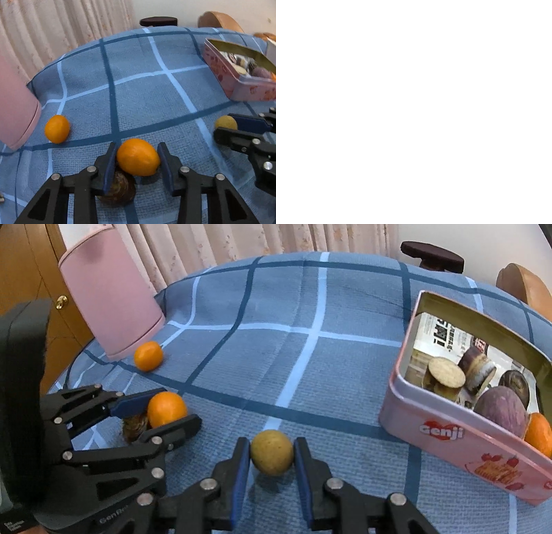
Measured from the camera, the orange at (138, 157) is 9.4 cm away.
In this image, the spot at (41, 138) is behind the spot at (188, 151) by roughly 3.9 cm.
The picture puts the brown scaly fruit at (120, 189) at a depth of 8.9 cm.
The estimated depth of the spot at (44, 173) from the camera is 11.9 cm.
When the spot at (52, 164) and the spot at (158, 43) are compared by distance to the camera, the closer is the spot at (52, 164).
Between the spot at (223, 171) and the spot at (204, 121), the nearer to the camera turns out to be the spot at (223, 171).
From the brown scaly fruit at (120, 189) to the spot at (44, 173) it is 12.1 cm.
